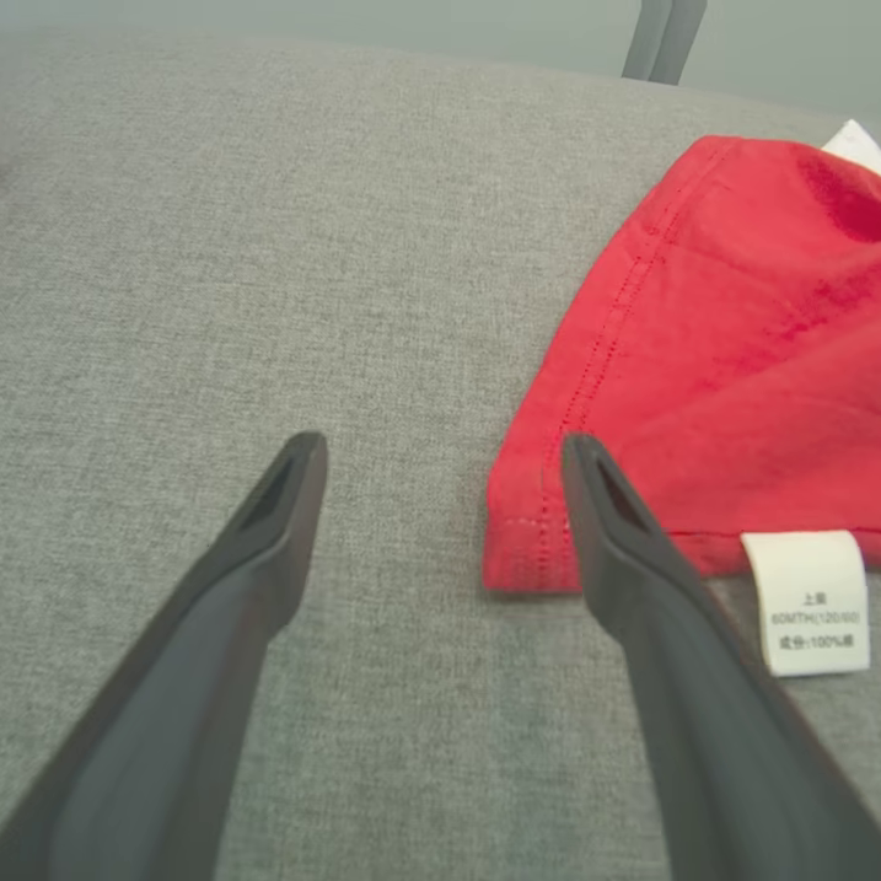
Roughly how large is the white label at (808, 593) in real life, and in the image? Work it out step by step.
True size: about 3.1 cm
Edges: (800, 532), (820, 675)
Size in the image = sqrt((820 - 800)^2 + (675 - 532)^2) = 144 px
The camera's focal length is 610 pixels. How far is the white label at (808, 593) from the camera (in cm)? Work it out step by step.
Depth = focal length * true size / size in the image = 610 * 3.1 / 144 = 13.1 cm
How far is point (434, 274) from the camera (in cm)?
19.7
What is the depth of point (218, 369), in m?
0.16
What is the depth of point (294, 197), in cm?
21.8
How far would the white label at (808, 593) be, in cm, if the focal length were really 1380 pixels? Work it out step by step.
Depth = focal length * true size / size in the image = 1380 * 3.1 / 144 = 29.7 cm
